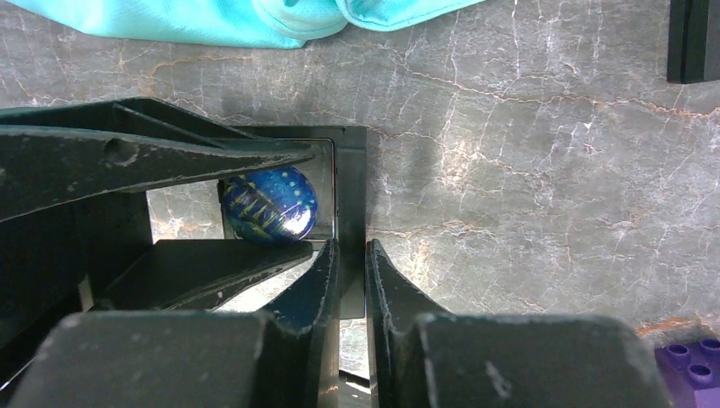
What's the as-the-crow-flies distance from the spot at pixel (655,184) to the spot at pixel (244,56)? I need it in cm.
It comes to 22.3 centimeters.
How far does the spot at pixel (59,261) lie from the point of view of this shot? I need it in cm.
Estimated at 11.9 centimeters.
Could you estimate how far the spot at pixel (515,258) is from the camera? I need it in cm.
That's 20.6 centimeters.
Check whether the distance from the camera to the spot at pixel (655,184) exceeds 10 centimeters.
Yes
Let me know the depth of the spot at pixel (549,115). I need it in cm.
It's roughly 18.3 centimeters from the lens.
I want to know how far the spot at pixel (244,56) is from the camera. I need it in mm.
Roughly 197 millimeters.
